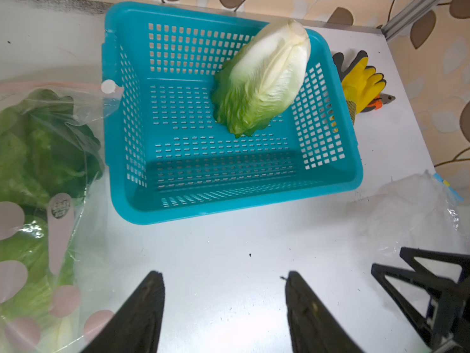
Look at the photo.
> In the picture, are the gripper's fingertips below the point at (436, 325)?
No
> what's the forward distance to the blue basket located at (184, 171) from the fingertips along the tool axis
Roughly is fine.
0.24 m
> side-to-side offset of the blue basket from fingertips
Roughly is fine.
Left by 0.07 m
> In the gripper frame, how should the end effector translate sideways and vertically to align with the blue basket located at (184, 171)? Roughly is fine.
Left by 0.07 m, then down by 0.08 m
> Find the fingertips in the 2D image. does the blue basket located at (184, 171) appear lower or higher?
Higher
